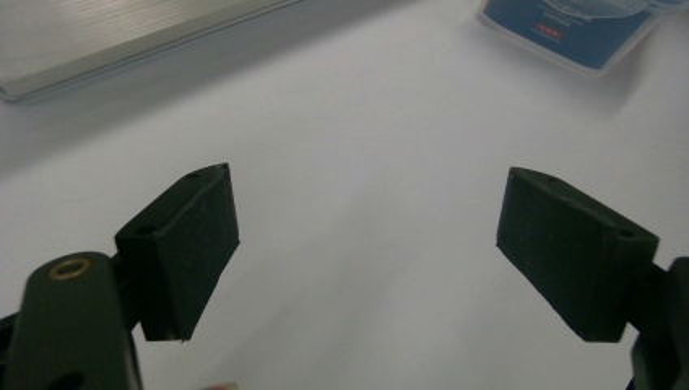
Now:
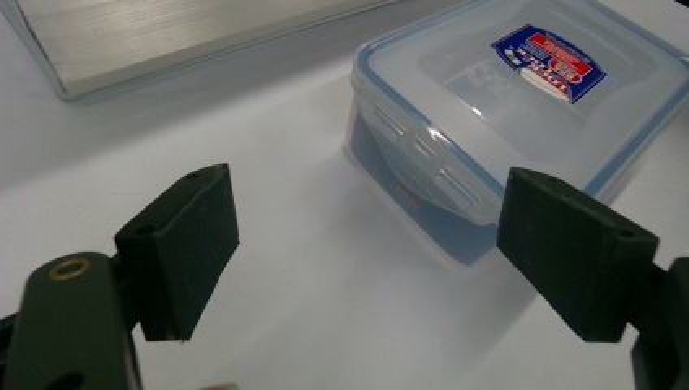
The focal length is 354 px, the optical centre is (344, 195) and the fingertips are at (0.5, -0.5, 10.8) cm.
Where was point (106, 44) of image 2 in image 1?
[49, 38]
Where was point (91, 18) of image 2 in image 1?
[34, 9]
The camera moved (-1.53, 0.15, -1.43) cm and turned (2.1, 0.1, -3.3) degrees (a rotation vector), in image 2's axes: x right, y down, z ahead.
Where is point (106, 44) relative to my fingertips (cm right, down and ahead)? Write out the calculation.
Same point in image 1: (49, 38)
Lens distortion: small
With the camera's turn undone = (49, 38) rotated by (-2.1, -0.1, 3.3) degrees = (62, 37)
Shift in x = 62 - 106 = -44 px
Pixels from centre = 62 - 344 = -282 px
Depth = (focal length × move right - pixels from centre × move ahead) / shift = (354 × (-1.53) - (-282) × (-1.43)) / (-44) = (-541.62 - 403.26) / (-44) = -944.88 / (-44) = 21.5 cm
Right of the camera ≈ -14.6 cm
Down from the camera ≈ -9.3 cm
Offset = (right, down, depth) - fingertips = (-14.6, -9.3, 21.5) - (0.5, -0.5, 10.8) = (-15.1, -8.8, 10.7) cm
Between the fingers? no
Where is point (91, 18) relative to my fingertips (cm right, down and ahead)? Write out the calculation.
Same point in image 1: (34, 9)
Lens distortion: small
With the camera's turn undone = (34, 9) rotated by (-2.1, -0.1, 3.3) degrees = (50, 8)
Shift in x = 50 - 91 = -41 px
Pixels from centre = 50 - 344 = -294 px
Depth = (focal length × move right - pixels from centre × move ahead) / shift = (354 × (-1.53) - (-294) × (-1.43)) / (-41) = (-541.62 - 420.42) / (-41) = -962.04 / (-41) = 23.5 cm
Right of the camera ≈ -17.0 cm
Down from the camera ≈ -11.9 cm
Offset = (right, down, depth) - fingertips = (-17.0, -11.9, 23.5) - (0.5, -0.5, 10.8) = (-17.5, -11.4, 12.7) cm
Between the fingers? no
